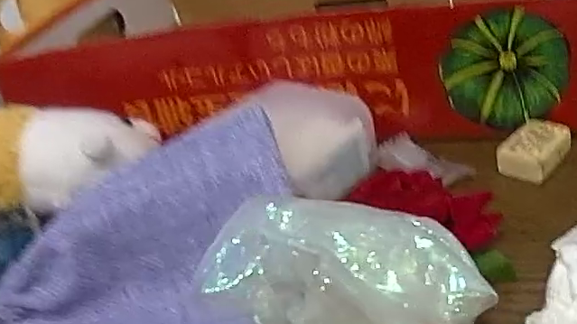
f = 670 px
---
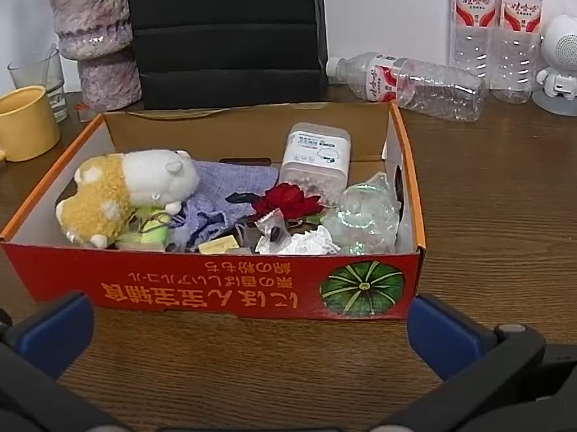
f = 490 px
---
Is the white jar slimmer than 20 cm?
Yes
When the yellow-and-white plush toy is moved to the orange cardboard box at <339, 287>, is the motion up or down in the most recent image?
Down
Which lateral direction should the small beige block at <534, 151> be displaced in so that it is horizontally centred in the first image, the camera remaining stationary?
Left
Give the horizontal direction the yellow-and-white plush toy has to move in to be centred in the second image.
Right
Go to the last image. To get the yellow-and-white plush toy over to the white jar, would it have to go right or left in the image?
Right
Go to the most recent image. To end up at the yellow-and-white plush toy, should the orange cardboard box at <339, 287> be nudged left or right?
Left
